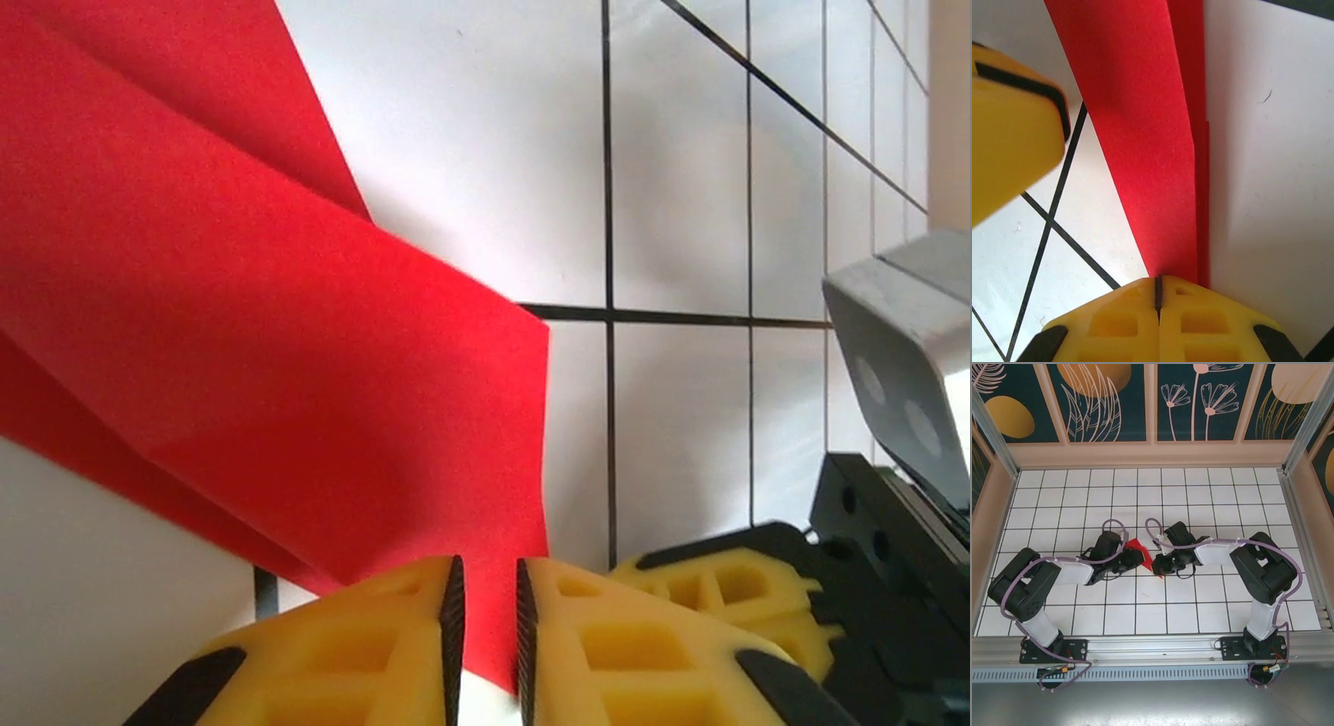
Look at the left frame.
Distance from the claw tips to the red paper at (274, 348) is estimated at 0.05 meters.
